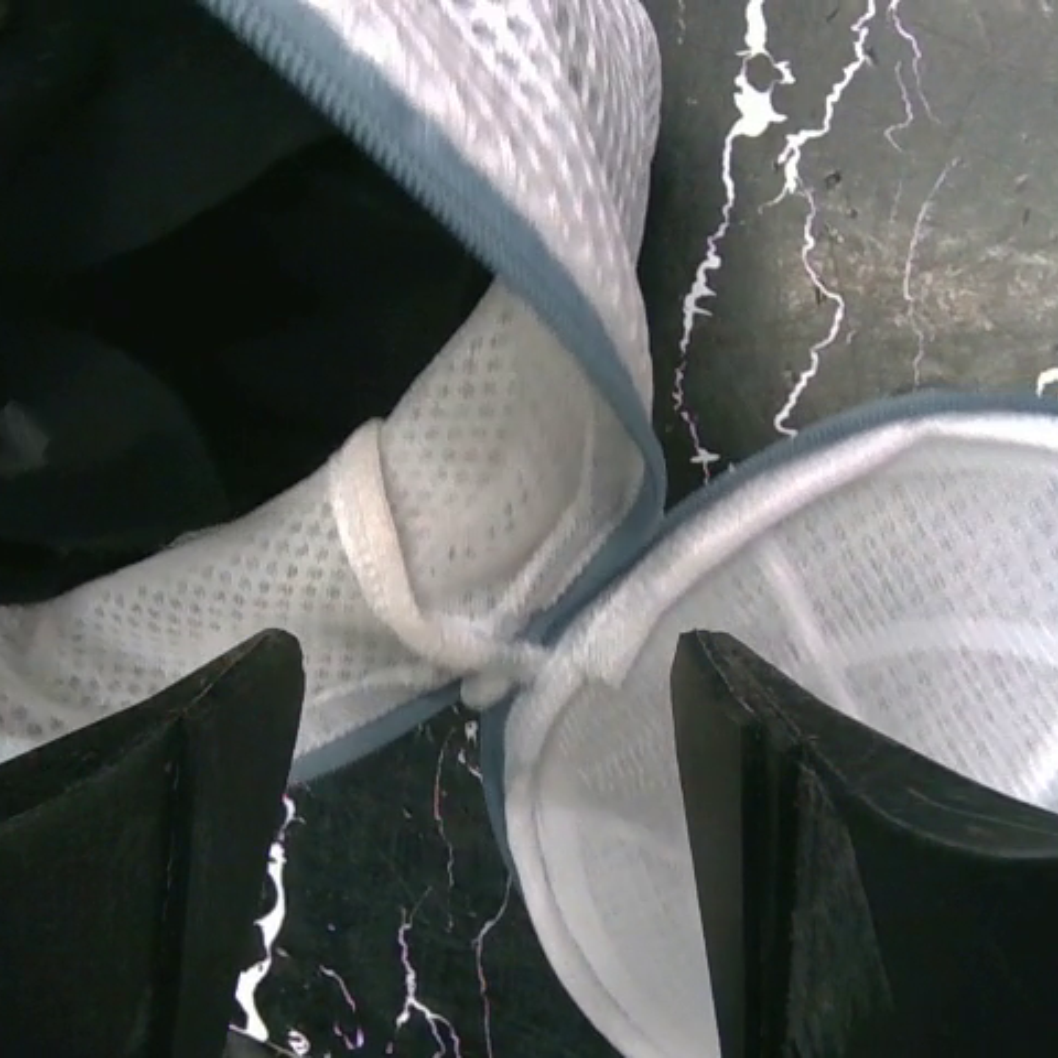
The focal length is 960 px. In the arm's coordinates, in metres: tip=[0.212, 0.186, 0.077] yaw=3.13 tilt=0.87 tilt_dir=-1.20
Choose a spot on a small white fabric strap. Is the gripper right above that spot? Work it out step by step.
Small white fabric strap: at (395, 552)
Where the gripper would land: (535, 626)
Gap right in the picture ≈ -0.017 m
Gap up in the picture ≈ 0.014 m
Picture right, in the arm's axes = (cos(yaw), sin(yaw)) = (cos(3.13), sin(3.13)) = (-1.000, 0.012)
Picture up, in the arm's axes = (-sin(yaw), cos(yaw)) = (-0.012, -1.000)
Move = gap right * picture right + gap up * picture up = -0.017 * (-1.000, 0.012) + 0.014 * (-0.012, -1.000) = (0.017, -0.014) m
New position = tip + move = (0.212, 0.186) + (0.017, -0.014) = (0.229, 0.172) m
Length of the move = sqrt(0.017^2 + (-0.014)^2) = 0.022 m
Lined up (within 0.02 m)? 0.022 >= 0.02, so no
